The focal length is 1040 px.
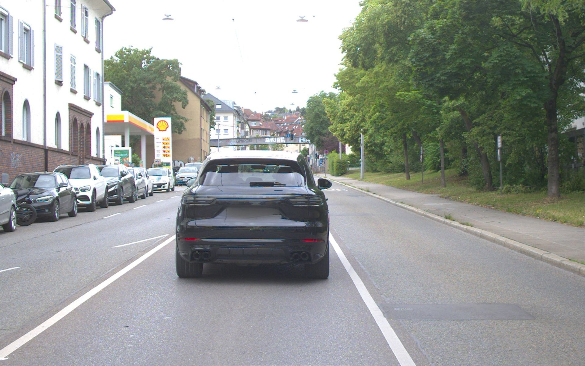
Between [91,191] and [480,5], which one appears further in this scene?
[91,191]

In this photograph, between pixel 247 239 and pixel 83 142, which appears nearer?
pixel 247 239

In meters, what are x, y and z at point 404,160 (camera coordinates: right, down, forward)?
(8.47, -1.39, 77.43)

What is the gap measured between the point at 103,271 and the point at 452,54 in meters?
17.1

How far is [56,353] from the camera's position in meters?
8.32

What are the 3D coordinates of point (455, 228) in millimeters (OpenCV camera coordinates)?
(3892, 1144, 24629)

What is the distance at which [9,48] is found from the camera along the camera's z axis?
39940 millimetres

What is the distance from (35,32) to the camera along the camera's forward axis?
4421 centimetres

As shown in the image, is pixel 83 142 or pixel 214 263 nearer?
pixel 214 263

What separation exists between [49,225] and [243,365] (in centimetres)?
1955

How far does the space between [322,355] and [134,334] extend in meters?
1.89

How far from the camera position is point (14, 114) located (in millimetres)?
40765

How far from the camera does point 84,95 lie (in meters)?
53.4

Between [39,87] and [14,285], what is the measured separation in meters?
32.4

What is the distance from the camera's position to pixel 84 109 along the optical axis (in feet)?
175

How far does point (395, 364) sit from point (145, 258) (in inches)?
351

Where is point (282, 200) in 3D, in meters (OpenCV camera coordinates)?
(-0.09, 0.25, 12.41)

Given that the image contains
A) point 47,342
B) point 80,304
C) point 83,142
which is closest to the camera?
point 47,342

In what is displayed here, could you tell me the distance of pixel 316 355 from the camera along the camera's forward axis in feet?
27.2

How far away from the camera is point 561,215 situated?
2411 cm

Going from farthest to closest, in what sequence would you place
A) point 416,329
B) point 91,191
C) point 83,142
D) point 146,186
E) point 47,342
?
point 83,142 > point 146,186 > point 91,191 > point 416,329 > point 47,342

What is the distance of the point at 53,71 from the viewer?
4675 centimetres

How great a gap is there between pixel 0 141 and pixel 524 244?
24.7 m
